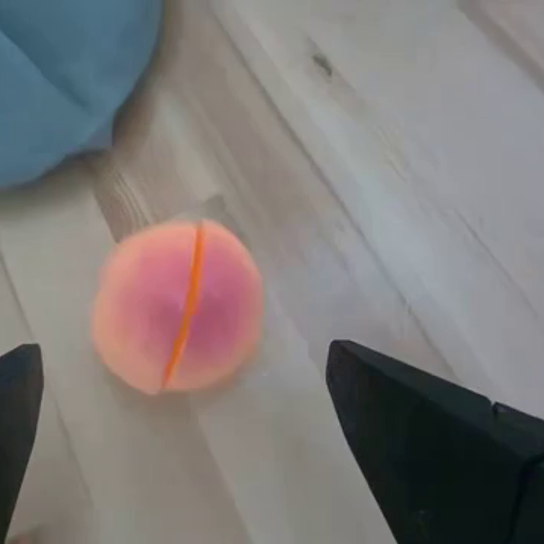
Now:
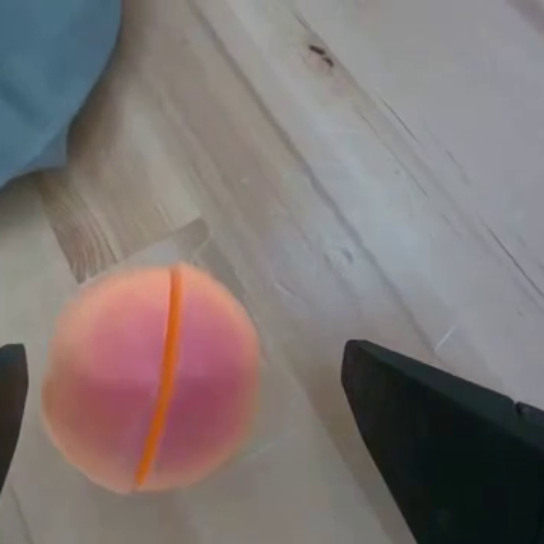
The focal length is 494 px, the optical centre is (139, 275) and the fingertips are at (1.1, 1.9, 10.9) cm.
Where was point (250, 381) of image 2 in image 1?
[255, 310]
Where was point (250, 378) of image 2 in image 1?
[255, 307]
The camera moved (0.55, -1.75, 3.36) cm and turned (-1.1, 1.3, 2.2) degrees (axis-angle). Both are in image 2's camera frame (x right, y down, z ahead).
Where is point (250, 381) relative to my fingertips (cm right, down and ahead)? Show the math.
Match in image 1: (255, 310)
Lens distortion: small
With the camera's turn undone = (255, 310) rotated by (1.1, -1.3, -2.2) degrees = (244, 296)
Shift in y = 296 - 381 = -85 px
Pixels from centre = 296 - 275 = 21 px
Depth = (focal length · move down - pixels from centre · move ahead) / shift = (494 · (-1.75) - 21 · 3.36) / (-85) = (-864.5 - 70.56) / (-85) = -935.06 / (-85) = 11.0 cm
Right of the camera = (x - centre x) · depth / focal length = (250 - 139) · 11.0 / 494 = 2.5 cm
Down from the camera = (y - centre y) · depth / focal length = (381 - 275) · 11.0 / 494 = 2.4 cm
Offset = (right, down, depth) - fingertips = (2.5, 2.4, 11.0) - (1.1, 1.9, 10.9) = (1.4, 0.5, 0.1) cm
Between the fingers? yes
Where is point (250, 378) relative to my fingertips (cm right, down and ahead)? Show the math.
Match in image 1: (255, 307)
Lens distortion: small
With the camera's turn undone = (255, 307) rotated by (1.1, -1.3, -2.2) degrees = (244, 293)
Shift in y = 293 - 378 = -85 px
Pixels from centre = 293 - 275 = 18 px
Depth = (focal length · move down - pixels from centre · move ahead) / shift = (494 · (-1.75) - 18 · 3.36) / (-85) = (-864.5 - 60.48) / (-85) = -924.98 / (-85) = 10.9 cm
Right of the camera = (x - centre x) · depth / focal length = (250 - 139) · 10.9 / 494 = 2.4 cm
Down from the camera = (y - centre y) · depth / focal length = (378 - 275) · 10.9 / 494 = 2.3 cm
Offset = (right, down, depth) - fingertips = (2.4, 2.3, 10.9) - (1.1, 1.9, 10.9) = (1.3, 0.4, 0.0) cm
Between the fingers? yes
